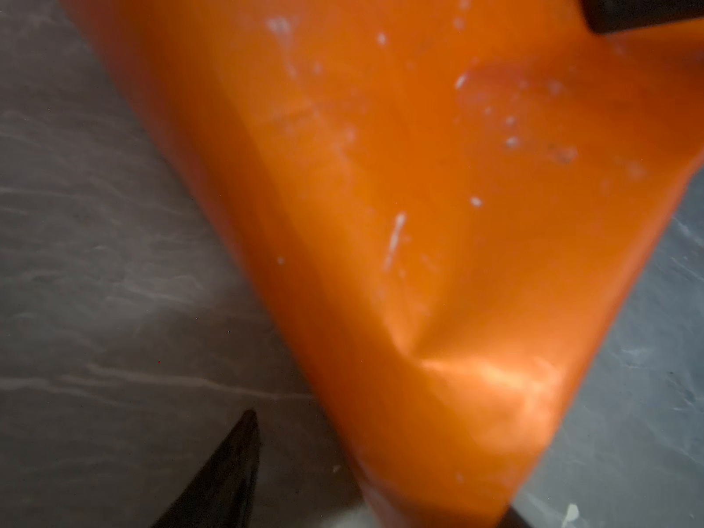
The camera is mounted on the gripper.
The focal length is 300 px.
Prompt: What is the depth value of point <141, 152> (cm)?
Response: 9.8 centimetres.

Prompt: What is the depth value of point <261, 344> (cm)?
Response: 10.4 centimetres.

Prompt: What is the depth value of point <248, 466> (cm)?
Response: 7.0 centimetres.

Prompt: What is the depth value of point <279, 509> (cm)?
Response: 10.0 centimetres.

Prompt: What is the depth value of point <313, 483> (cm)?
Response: 10.5 centimetres.

